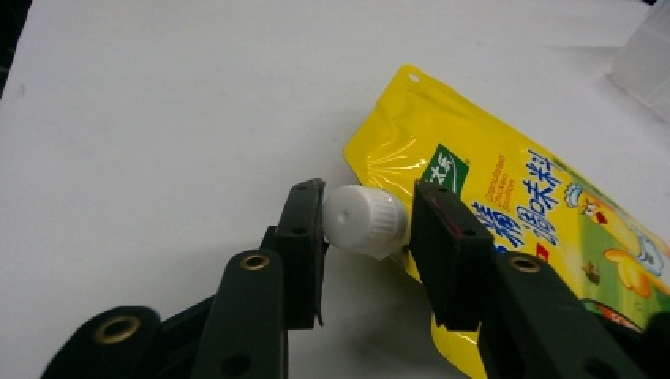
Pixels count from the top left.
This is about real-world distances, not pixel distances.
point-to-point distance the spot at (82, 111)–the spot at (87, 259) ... 12 cm
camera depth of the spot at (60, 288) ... 14 cm
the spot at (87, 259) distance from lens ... 16 cm
